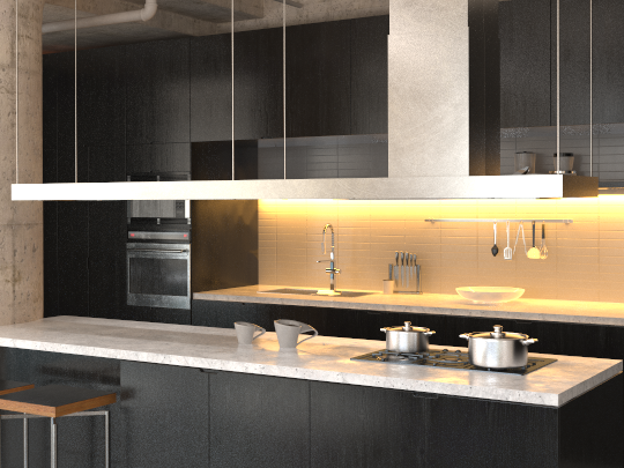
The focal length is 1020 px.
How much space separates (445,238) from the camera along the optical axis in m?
8.24

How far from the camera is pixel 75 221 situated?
29.0 feet

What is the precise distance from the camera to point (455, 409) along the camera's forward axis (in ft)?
13.8

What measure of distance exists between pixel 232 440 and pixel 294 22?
5.00 m

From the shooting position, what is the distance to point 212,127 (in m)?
8.11

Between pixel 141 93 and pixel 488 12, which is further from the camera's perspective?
pixel 141 93

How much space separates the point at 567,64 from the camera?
6704 mm

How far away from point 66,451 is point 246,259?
137 inches

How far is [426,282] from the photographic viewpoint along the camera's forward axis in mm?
8332

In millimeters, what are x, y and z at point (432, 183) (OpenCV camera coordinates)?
(516, -220, 4453)

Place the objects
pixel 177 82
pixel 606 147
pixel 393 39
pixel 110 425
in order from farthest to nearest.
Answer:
pixel 177 82
pixel 606 147
pixel 110 425
pixel 393 39

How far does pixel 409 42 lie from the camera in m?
4.57

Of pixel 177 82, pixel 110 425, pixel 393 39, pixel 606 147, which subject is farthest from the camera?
pixel 177 82

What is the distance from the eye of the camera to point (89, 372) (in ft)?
18.4

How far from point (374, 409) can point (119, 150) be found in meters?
4.83

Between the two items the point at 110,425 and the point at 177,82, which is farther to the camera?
the point at 177,82

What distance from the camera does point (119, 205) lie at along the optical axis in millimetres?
8593

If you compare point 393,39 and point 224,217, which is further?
point 224,217

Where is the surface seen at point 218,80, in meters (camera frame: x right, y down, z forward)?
(-0.74, -1.22, 8.06)

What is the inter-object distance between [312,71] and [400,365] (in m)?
3.51

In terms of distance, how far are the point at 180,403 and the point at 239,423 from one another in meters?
0.34

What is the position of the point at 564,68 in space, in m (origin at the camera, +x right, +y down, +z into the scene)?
(1.62, -1.07, 6.72)

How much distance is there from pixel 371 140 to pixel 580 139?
1.57 meters
